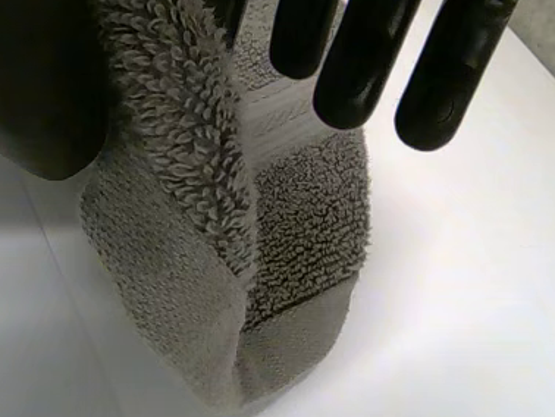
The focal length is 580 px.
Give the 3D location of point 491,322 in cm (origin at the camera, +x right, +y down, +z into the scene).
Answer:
(9.4, 5.0, 26.7)

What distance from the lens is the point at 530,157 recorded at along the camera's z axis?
0.417 m

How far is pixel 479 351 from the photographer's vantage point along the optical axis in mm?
250

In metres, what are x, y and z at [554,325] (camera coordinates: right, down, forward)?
(0.135, 0.056, 0.296)

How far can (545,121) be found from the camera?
18.88 inches

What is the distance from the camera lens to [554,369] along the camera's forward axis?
27.3 centimetres

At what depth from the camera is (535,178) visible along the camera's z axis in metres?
0.399

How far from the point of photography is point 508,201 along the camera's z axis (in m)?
0.353

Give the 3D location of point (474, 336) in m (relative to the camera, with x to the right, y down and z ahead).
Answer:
(0.083, 0.053, 0.254)

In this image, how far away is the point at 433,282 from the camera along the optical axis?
26.1cm

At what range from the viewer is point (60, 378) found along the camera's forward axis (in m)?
0.146

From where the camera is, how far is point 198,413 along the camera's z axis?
6.47 inches
